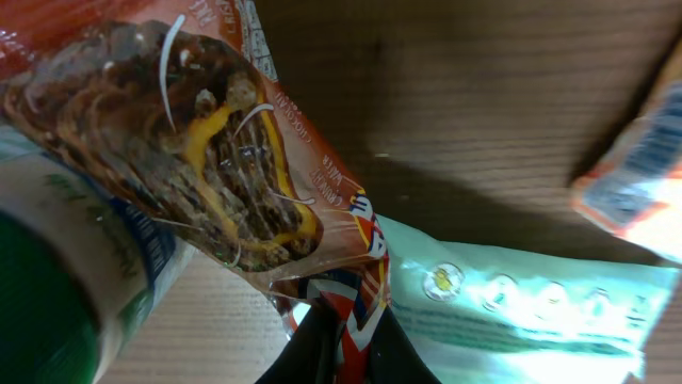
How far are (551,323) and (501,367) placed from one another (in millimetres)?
22

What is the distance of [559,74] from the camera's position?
10.9 cm

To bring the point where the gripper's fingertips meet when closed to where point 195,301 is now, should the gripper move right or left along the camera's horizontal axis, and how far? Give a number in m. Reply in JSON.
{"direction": "left", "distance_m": 0.060}

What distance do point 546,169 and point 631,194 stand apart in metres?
0.03

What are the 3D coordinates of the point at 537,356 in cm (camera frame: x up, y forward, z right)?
(-5.6, 11.8, 6.7)

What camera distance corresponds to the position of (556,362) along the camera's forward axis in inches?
4.66

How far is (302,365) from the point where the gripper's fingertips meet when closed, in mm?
37

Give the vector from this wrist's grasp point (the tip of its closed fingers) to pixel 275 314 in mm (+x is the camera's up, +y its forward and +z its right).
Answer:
(-17, 49, -27)

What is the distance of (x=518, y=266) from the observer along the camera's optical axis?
0.12 m

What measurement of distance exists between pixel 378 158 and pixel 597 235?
90 millimetres

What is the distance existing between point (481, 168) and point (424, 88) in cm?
3.5

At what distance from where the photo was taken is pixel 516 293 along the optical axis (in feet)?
0.37

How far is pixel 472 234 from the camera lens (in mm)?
131

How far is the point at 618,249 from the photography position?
13.3 cm

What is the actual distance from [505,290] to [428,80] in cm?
7.2

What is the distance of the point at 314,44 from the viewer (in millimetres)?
107

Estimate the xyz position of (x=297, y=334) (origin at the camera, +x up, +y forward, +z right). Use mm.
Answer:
(-29, 70, -9)

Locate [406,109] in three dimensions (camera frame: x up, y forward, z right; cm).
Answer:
(2.7, 11.4, 2.1)

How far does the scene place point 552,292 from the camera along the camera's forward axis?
0.373 ft

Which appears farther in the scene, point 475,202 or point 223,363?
point 223,363

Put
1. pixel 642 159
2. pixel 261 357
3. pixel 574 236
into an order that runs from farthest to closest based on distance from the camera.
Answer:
1. pixel 261 357
2. pixel 574 236
3. pixel 642 159

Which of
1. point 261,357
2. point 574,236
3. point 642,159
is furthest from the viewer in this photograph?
point 261,357

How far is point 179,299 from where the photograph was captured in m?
0.14

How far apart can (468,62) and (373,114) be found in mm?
34

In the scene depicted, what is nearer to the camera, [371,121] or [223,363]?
[371,121]

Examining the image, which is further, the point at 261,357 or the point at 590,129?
the point at 261,357

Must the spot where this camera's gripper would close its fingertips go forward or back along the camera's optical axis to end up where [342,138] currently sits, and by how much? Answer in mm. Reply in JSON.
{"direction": "forward", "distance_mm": 22}
